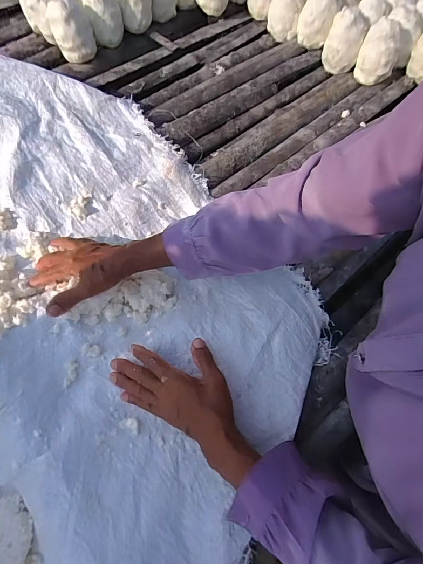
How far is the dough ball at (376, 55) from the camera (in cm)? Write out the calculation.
Opposite edges: (387, 17), (363, 85)
Actual size ≈ 15.5 cm
Apparent size = √((387 − 363)² + (85 − 17)²) = 72 px
Focal length ≈ 340 px
Distance from the camera = focal length × actual size / apparent size = 340 × 15.5 / 72 = 73.2 cm
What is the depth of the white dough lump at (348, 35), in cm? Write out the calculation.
Opposite edges: (357, 5), (331, 74)
Actual size ≈ 16.4 cm
Apparent size = √((357 − 331)² + (74 − 5)²) = 74 px
Distance from the camera = focal length × actual size / apparent size = 340 × 16.4 / 74 = 75.4 cm
